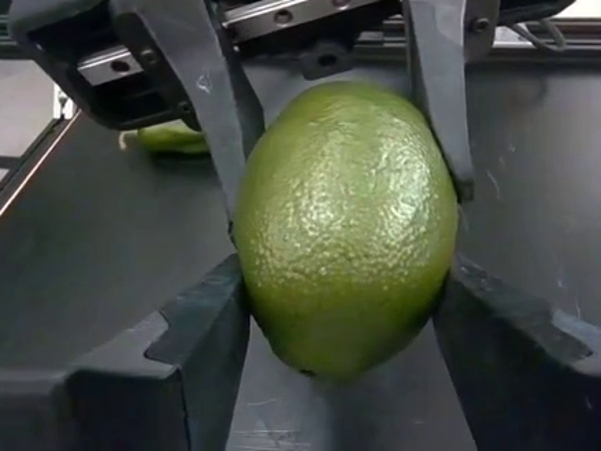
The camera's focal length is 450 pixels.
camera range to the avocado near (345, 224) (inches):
3.2
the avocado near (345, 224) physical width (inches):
1.8
